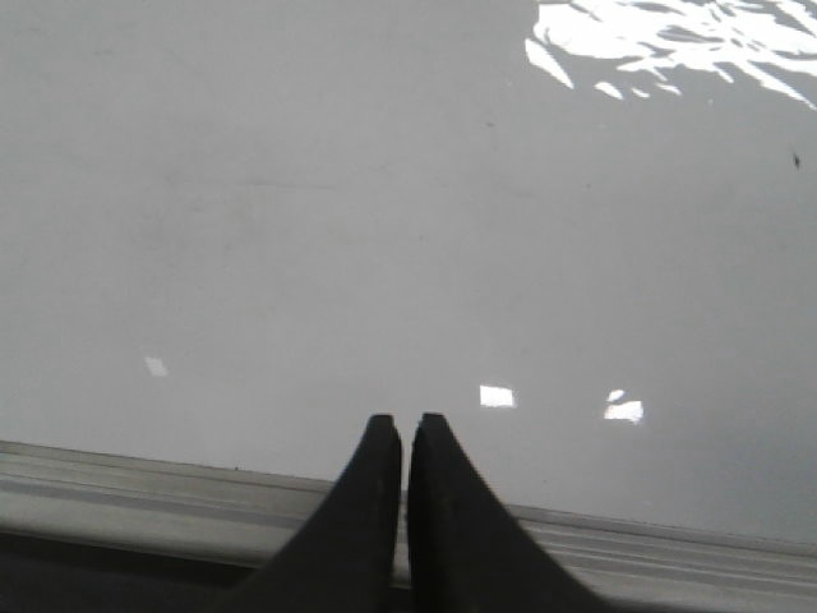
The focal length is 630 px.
I can touch the grey metal rail @ (155, 479) with my fingertips by moving 0.063 m left, 0.032 m down and 0.036 m forward.
